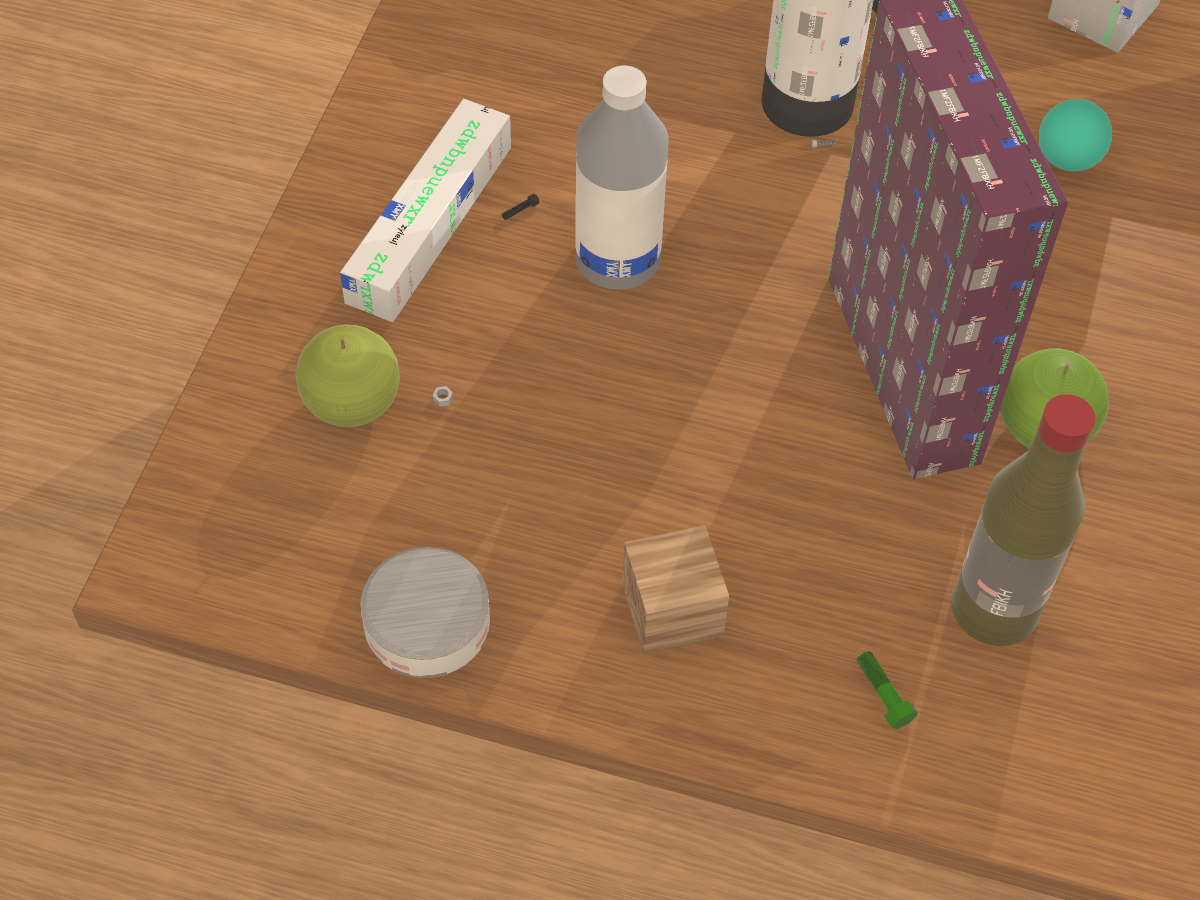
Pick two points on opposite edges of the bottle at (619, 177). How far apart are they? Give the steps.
True span ≈ 6.4 cm
Opposite edges: (576, 177), (665, 178)
Span in the image = √((665 - 576)² + (178 - 177)²) = 89 px
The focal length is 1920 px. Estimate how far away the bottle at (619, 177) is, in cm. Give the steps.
Distance from the camera = focal length · true span / span in the image = 1920 · 6.4 / 89 = 138.1 cm
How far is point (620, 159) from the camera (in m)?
1.349
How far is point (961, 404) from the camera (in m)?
1.303
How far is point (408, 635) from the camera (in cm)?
125.6
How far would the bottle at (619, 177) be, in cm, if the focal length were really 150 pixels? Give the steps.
Distance from the camera = focal length · true span / span in the image = 150 · 6.4 / 89 = 10.8 cm
